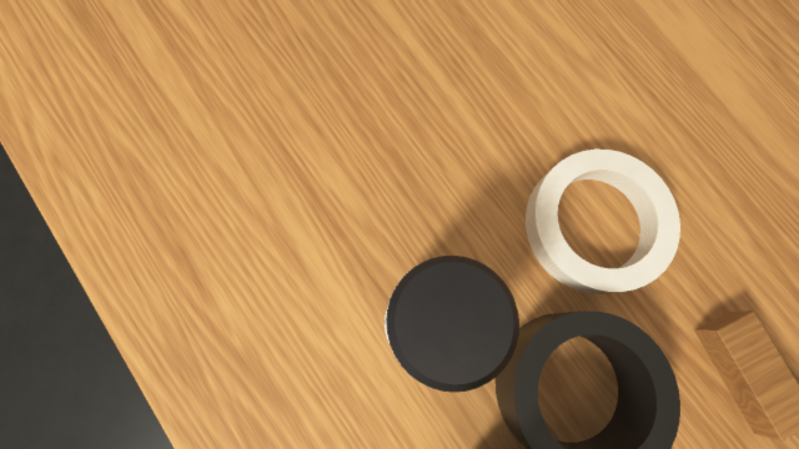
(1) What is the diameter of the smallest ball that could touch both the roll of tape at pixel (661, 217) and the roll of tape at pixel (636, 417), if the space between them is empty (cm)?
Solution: Approximately 1.8 cm
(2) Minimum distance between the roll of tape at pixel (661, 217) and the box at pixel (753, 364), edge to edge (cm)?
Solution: Approximately 5.3 cm
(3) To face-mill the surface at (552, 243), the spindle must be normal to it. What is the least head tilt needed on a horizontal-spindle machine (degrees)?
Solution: Approximately 89°
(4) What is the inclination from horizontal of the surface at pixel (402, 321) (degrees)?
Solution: Approximately 0°
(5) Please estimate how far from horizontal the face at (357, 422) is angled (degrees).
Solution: Approximately 0°
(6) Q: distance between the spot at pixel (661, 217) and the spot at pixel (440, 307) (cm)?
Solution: Approximately 21.6 cm
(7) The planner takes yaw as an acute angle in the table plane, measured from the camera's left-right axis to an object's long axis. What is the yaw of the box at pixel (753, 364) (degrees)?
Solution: Approximately 65°
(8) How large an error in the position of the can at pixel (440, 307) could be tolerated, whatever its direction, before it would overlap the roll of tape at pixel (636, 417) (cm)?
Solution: Approximately 2.5 cm
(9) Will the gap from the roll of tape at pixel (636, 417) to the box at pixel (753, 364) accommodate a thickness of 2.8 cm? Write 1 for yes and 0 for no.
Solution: 1
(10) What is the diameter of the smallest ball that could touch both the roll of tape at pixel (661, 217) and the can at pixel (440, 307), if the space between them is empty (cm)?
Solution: Approximately 6.5 cm
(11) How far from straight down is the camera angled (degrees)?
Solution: Approximately 13°
